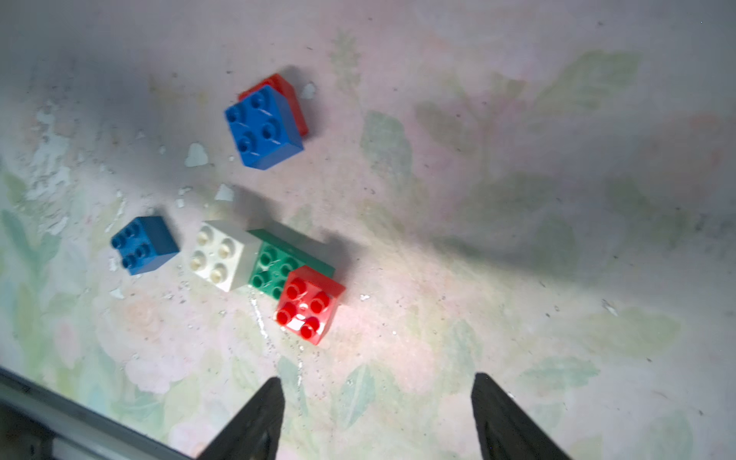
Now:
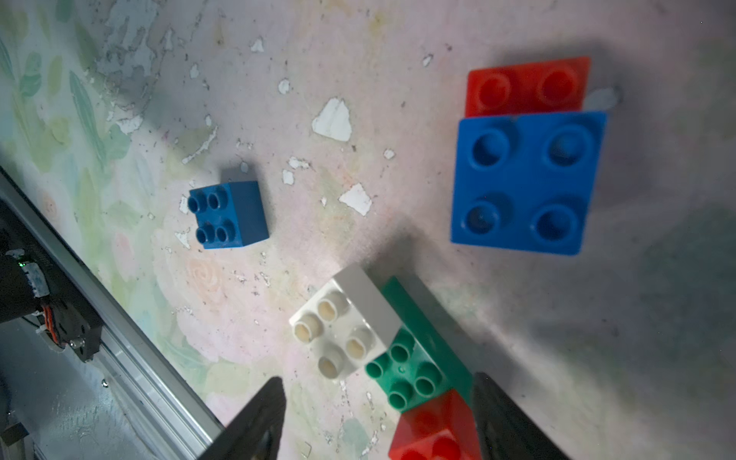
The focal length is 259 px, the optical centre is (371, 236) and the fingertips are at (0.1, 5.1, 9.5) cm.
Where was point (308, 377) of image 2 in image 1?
[240, 345]
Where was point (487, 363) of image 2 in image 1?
[332, 251]
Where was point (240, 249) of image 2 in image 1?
[161, 271]
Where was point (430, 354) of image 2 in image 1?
[288, 254]
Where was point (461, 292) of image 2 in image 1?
[299, 216]
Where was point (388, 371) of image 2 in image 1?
[269, 281]
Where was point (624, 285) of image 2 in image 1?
[362, 165]
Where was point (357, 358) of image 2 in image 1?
[242, 274]
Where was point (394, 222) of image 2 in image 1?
[249, 195]
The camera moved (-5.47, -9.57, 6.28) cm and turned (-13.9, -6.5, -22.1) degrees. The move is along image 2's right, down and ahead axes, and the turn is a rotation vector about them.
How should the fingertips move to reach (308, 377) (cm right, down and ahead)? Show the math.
Match in image 1: (240, 345)
Lens distortion: small
Corrected for the turn = (240, 345) rotated by (13.9, 6.5, 22.1) degrees = (263, 229)
Parallax in y = 229 - 377 = -148 px
Pixels from centre = 229 - 236 = -7 px
Depth = (focal length * move down - pixels from centre * move ahead) / parallax = (259 * (-9.57) - (-7) * 6.28) / (-148) = (-2478.63 - (-43.96)) / (-148) = -2434.67 / (-148) = 16.5 cm
Right of the camera ≈ -4.0 cm
Down from the camera ≈ 8.4 cm
From the fingertips = (right, down, depth) - fingertips = (-4.0, 8.4, 16.5) - (0.1, 5.1, 9.5) = (-4.1, 3.3, 7.0) cm
Between the fingers? no
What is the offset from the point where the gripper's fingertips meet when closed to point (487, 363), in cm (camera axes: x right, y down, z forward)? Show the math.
Match in image 1: (332, 251)
Lens distortion: small
Corrected for the turn = (332, 251) rotated by (13.9, 6.5, 22.1) degrees = (370, 179)
Parallax in y = 179 - 363 = -184 px
Pixels from centre = 179 - 236 = -57 px
Depth = (focal length * move down - pixels from centre * move ahead) / parallax = (259 * (-9.57) - (-57) * 6.28) / (-184) = (-2478.63 - (-357.96)) / (-184) = -2120.67 / (-184) = 11.5 cm
Right of the camera ≈ 5.2 cm
Down from the camera ≈ 5.2 cm
From the fingertips = (right, down, depth) - fingertips = (5.2, 5.2, 11.5) - (0.1, 5.1, 9.5) = (5.1, 0.1, 2.0) cm
Between the fingers? no
